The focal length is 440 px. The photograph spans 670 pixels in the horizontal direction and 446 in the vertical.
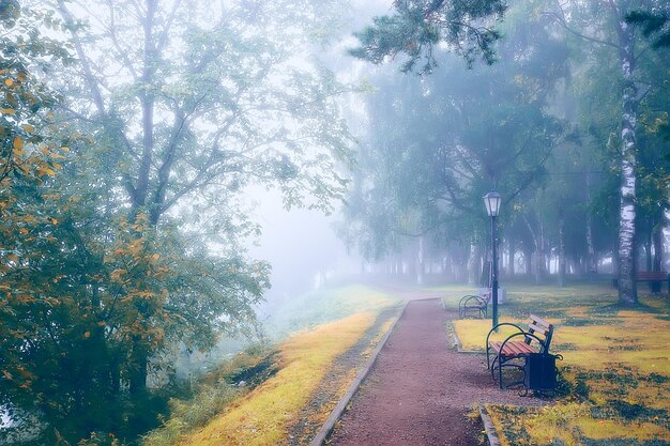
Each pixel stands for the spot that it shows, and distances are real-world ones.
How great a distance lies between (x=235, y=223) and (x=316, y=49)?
14061 millimetres

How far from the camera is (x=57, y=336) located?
8.67 m

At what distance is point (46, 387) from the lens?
8.18 metres

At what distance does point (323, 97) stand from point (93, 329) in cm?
991

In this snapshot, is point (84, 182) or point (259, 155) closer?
point (84, 182)

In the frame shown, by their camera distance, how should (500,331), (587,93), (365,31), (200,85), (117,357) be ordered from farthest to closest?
(587,93)
(500,331)
(200,85)
(117,357)
(365,31)

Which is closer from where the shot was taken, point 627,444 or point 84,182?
point 627,444

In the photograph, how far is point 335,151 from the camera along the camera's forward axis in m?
15.2

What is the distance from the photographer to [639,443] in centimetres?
538

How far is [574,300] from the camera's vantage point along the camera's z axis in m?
22.3

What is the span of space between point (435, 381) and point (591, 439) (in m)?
3.45

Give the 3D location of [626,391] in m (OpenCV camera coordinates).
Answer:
(4.92, 2.86, 7.39)

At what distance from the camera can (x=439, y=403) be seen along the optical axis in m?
7.32

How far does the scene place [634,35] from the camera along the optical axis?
65.6 ft

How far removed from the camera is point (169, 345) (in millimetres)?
10086

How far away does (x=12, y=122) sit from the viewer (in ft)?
23.7

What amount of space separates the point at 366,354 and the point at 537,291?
2202 cm

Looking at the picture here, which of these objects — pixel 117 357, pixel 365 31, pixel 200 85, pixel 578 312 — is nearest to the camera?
pixel 365 31

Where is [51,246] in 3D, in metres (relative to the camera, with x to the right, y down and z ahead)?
(-5.54, 0.46, 8.57)

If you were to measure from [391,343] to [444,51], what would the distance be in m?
20.1

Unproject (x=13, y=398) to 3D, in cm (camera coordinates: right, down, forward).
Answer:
(-549, 300, 747)

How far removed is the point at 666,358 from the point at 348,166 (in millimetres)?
10392

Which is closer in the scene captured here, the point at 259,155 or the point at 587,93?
the point at 259,155
